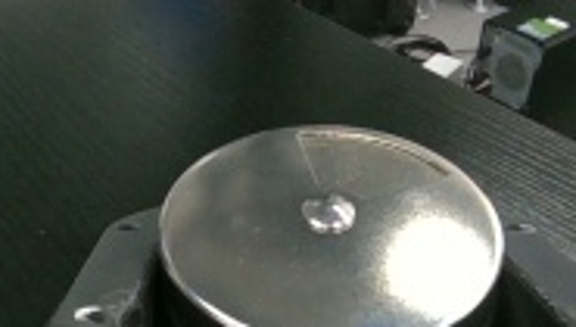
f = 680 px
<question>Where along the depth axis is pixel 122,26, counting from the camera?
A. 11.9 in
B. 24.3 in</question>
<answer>A</answer>
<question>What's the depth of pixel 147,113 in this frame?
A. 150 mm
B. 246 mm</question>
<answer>B</answer>
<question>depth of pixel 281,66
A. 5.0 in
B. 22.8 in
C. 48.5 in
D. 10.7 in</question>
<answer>D</answer>
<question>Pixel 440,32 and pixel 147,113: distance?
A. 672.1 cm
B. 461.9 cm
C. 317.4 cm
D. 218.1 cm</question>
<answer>D</answer>
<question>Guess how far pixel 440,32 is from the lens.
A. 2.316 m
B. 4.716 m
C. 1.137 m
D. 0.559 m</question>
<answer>A</answer>
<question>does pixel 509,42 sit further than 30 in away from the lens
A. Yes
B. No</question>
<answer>A</answer>
